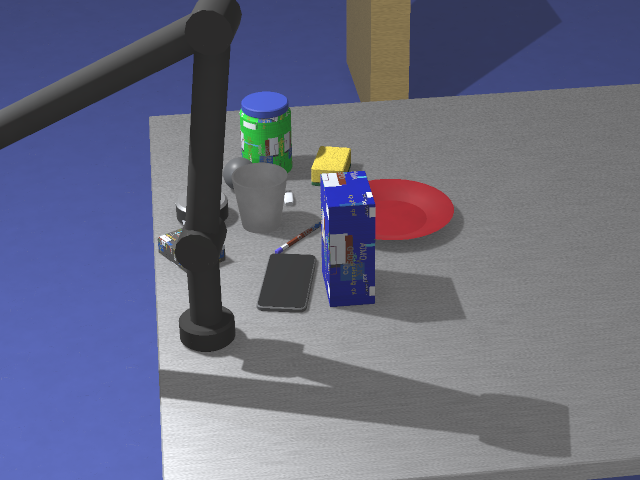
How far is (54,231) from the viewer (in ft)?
11.989

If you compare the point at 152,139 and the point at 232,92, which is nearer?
the point at 152,139

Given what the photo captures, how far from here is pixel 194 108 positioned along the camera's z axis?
177.5 centimetres

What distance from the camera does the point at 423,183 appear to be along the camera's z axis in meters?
2.320

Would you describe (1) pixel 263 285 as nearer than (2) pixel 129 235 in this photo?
Yes

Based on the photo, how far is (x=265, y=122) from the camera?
7.622 ft

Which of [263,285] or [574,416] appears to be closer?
[574,416]

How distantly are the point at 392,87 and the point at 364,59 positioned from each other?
14.4cm

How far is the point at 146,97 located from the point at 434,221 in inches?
90.34

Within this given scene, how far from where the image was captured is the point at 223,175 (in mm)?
2337

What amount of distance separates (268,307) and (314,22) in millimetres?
2985

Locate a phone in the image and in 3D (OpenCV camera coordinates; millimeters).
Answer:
(286, 283), at (-50, 65, 2084)

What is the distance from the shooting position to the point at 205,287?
1.908 meters

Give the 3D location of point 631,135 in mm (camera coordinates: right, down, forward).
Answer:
(565, -189, 2510)

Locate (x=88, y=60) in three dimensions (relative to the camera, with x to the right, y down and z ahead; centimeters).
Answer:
(-77.4, -60.0, 462.7)

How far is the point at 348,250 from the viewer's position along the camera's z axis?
6.542 feet

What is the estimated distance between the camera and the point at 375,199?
2.308 metres

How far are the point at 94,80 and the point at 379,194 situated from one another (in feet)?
2.262

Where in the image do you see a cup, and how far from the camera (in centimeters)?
[260,196], 218.1 centimeters
